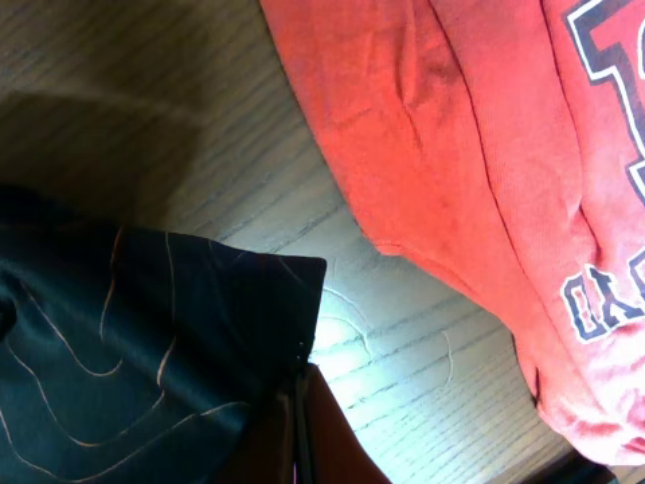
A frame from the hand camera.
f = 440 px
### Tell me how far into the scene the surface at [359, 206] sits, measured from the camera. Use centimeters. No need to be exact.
17 centimeters from the camera.

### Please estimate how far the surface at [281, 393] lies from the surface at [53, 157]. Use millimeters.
They're about 117 millimeters apart.

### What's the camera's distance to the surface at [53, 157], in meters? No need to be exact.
The surface at [53, 157] sits about 0.14 meters away.

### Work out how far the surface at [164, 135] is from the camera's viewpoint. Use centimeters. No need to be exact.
Maybe 15 centimeters.

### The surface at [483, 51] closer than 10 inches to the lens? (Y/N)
Y

